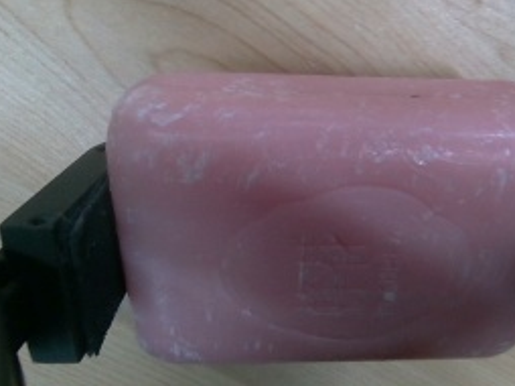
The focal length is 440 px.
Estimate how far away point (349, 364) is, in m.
0.128
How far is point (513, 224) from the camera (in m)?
0.068
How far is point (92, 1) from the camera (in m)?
0.094
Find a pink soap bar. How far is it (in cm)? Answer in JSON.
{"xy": [345, 220], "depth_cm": 6.5}
